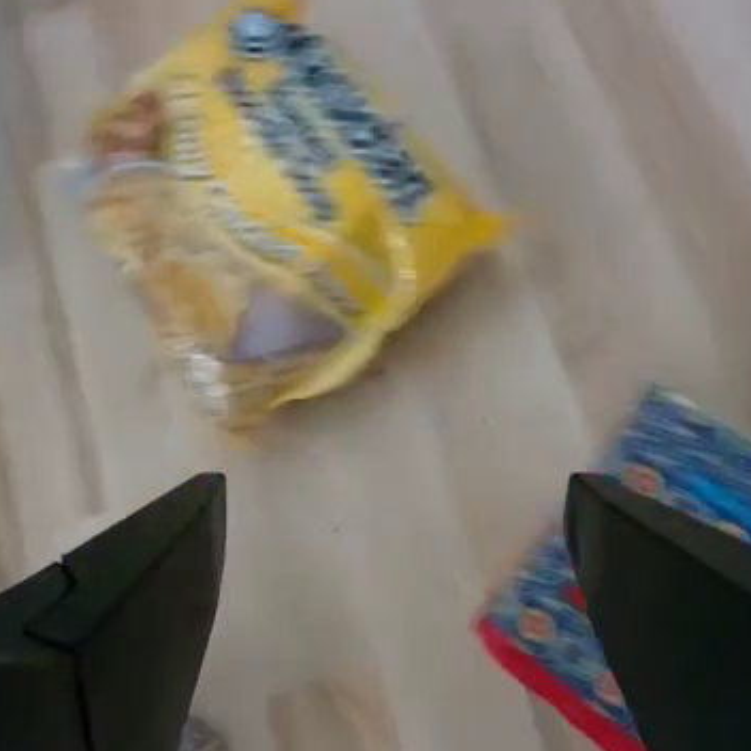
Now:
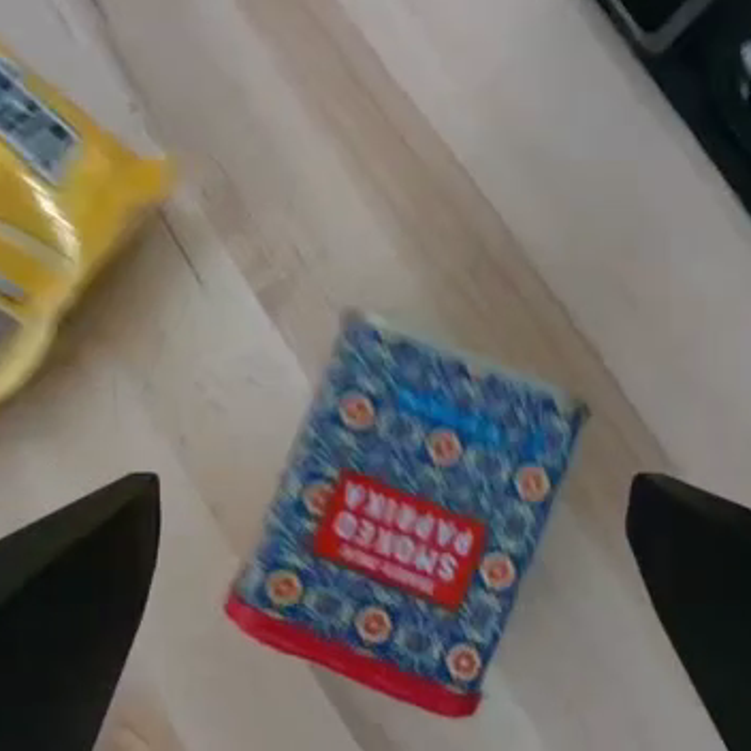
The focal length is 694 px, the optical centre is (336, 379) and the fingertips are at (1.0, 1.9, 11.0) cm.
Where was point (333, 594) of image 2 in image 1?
[581, 645]
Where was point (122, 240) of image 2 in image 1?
[450, 280]
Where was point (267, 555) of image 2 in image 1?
[527, 591]
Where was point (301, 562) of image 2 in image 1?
[559, 606]
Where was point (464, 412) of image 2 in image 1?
out of view
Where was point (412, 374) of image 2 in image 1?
[711, 462]
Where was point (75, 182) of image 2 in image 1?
[424, 224]
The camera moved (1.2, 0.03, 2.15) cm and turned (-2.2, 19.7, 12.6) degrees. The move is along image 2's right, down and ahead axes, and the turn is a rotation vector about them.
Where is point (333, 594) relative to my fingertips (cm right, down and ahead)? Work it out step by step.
Match in image 1: (581, 645)
Lens distortion: small
Without the rotation = (581, 645) rotated by (2.2, -19.7, -12.6) degrees = (378, 568)
Disparity in x = 378 - 333 = 45 px
Pixels from centre = 378 - 336 = 42 px
Depth = (focal length · move right - pixels from centre · move ahead) / disparity = (694 · 1.2 - 42 · 2.15) / 45 = (832.8 - 90.3) / 45 = 742.5 / 45 = 16.5 cm
Right of the camera = (x - centre x) · depth / focal length = (333 - 336) · 16.5 / 694 = -0.1 cm
Down from the camera = (y - centre y) · depth / focal length = (594 - 379) · 16.5 / 694 = 5.1 cm
From the fingertips = (right, down, depth) - fingertips = (-0.1, 5.1, 16.5) - (1.0, 1.9, 11.0) = (-1.1, 3.2, 5.5) cm
If I closed now, would that point be between the fingertips? no
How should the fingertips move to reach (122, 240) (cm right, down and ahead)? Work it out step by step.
Match in image 1: (450, 280)
Lens distortion: small
Without the rotation = (450, 280) rotated by (2.2, -19.7, -12.6) degrees = (183, 255)
Disparity in x = 183 - 122 = 61 px
Pixels from centre = 183 - 336 = -153 px
Depth = (focal length · move right - pixels from centre · move ahead) / disparity = (694 · 1.2 - (-153) · 2.15) / 61 = (832.8 - (-328.95)) / 61 = 1161.75 / 61 = 19.0 cm
Right of the camera = (x - centre x) · depth / focal length = (122 - 336) · 19.0 / 694 = -5.9 cm
Down from the camera = (y - centre y) · depth / focal length = (240 - 379) · 19.0 / 694 = -3.8 cm
From the fingertips = (right, down, depth) - fingertips = (-5.9, -3.8, 19.0) - (1.0, 1.9, 11.0) = (-6.9, -5.7, 8.0) cm
If I closed now, would that point be between the fingertips? no
